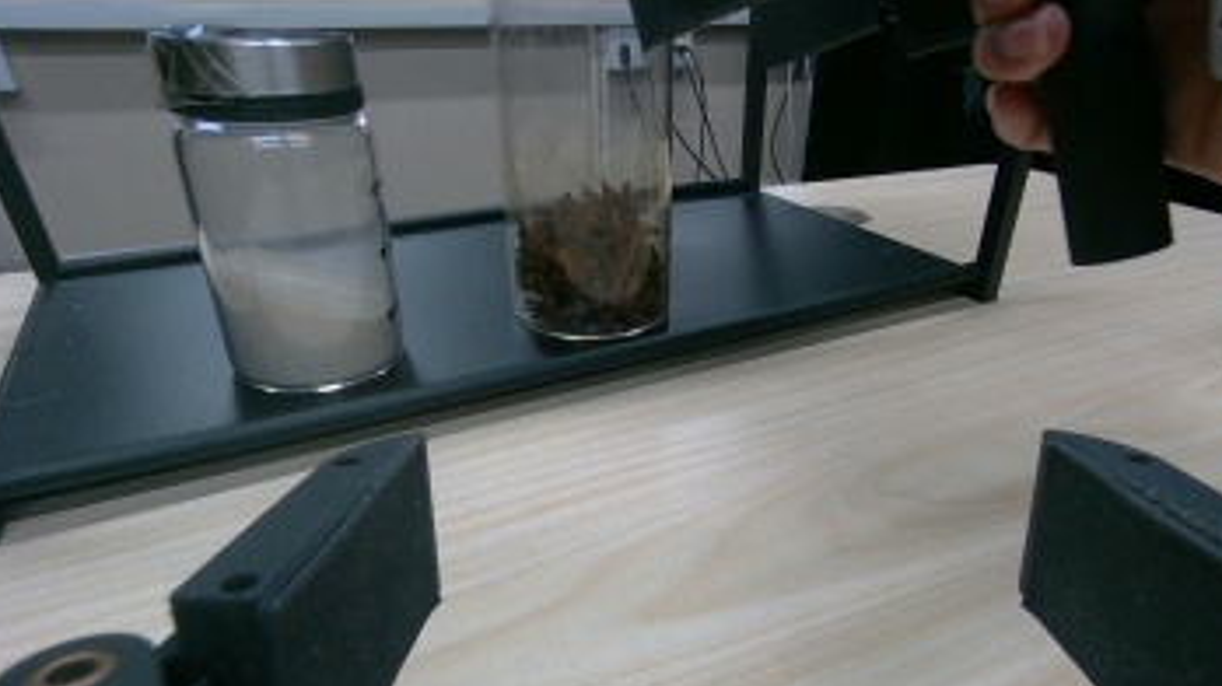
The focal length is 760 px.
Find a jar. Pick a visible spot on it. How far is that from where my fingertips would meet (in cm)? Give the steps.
Where the fingertips would meet: pixel (732, 467), depth ~ 11.4 cm
Jar: pixel (264, 96), depth ~ 21.1 cm
Ahead = object depth - fingertip depth = 21.1 - 11.4 = 9.7 cm
Right of the fingertips ~ -12.2 cm
Down from the fingertips ~ -9.7 cm
Total distance = sqrt(ahead**2 + right**2 + down**2) = sqrt(9.7**2 + (-12.2)**2 + (-9.7)**2) = 18.4 cm
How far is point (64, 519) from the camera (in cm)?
20.7
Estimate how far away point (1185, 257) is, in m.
0.432
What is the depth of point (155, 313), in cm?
31.0
